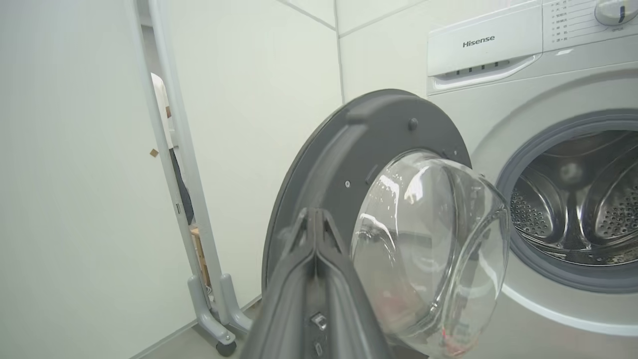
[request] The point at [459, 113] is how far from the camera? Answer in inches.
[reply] approx. 20 inches
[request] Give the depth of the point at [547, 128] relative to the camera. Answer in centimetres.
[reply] approx. 43 centimetres
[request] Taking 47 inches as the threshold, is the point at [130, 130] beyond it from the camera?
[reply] no
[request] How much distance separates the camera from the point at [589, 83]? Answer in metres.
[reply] approx. 0.38 metres
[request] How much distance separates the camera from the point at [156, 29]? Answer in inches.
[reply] approx. 24 inches
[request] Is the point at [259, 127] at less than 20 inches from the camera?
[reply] no
